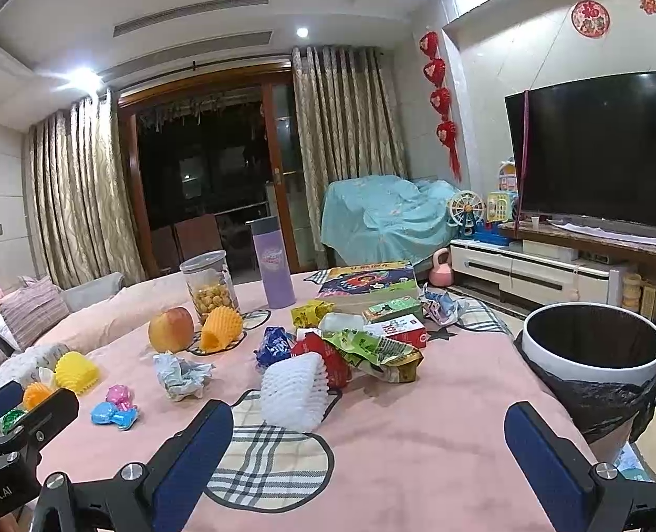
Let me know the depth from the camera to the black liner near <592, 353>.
Approx. 0.355 m
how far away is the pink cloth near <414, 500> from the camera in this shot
Approx. 0.181 m
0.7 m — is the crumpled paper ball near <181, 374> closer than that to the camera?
Yes
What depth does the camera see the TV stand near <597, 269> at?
Approx. 1.038 m
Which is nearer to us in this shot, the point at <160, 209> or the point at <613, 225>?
The point at <613, 225>
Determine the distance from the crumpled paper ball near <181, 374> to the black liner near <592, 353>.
Approx. 0.586 m
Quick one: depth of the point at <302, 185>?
Approx. 2.969 m
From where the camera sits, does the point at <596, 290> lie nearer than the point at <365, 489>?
No
